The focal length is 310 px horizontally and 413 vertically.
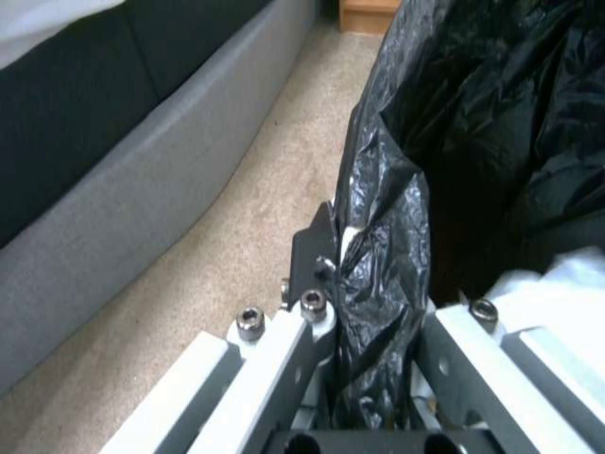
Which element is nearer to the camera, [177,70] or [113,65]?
[113,65]

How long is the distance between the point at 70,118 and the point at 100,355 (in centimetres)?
28.1

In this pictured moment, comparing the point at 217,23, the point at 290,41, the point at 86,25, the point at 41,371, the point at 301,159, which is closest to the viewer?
the point at 86,25

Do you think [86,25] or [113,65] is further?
[113,65]

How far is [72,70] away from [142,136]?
113mm

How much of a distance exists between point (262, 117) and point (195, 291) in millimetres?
393

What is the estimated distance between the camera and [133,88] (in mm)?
468

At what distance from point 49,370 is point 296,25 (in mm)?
834

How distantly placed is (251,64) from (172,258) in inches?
14.00

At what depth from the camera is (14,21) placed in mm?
307

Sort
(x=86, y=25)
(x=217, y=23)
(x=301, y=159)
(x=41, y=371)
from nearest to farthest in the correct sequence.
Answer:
(x=86, y=25), (x=41, y=371), (x=217, y=23), (x=301, y=159)

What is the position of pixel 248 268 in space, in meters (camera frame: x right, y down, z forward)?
(-0.095, 0.054, 0.554)

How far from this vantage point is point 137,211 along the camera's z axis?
1.698ft

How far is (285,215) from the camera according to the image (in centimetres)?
61.7

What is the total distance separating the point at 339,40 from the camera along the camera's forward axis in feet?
3.324

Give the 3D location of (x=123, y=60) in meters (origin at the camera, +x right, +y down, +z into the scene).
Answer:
(-0.259, -0.184, 0.444)

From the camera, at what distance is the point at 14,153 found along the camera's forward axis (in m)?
0.360

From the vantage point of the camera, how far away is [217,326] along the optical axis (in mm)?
499

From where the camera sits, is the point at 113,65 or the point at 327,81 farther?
the point at 327,81

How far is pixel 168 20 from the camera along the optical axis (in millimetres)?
493

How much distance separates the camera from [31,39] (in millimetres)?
332

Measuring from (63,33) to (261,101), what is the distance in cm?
44.6

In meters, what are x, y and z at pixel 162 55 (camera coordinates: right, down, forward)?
(-0.226, -0.213, 0.498)
